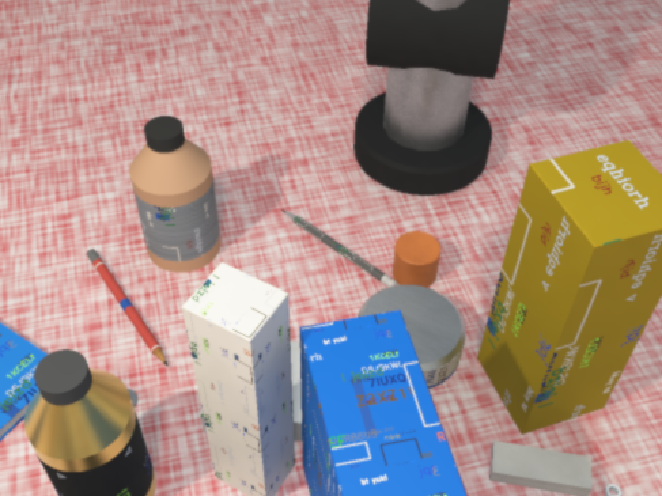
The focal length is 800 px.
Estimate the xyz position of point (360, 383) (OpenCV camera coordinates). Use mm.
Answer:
(16, 73, 428)

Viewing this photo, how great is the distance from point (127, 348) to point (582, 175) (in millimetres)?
374

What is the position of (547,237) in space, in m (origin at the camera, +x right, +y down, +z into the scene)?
(0.131, -0.006, 0.489)

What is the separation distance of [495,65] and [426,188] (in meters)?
0.14

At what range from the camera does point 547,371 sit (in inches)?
20.97

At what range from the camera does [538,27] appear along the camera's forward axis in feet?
3.17

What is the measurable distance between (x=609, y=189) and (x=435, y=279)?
240 millimetres

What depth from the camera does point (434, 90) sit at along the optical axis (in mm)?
707

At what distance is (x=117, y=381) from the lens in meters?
0.49

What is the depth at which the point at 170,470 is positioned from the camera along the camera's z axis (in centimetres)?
57.0

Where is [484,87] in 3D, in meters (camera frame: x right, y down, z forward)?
(0.168, -0.176, 0.885)

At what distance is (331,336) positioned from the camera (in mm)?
449

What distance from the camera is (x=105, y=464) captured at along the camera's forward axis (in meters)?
0.48

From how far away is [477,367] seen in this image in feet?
2.08

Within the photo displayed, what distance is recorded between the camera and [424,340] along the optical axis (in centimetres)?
60.9
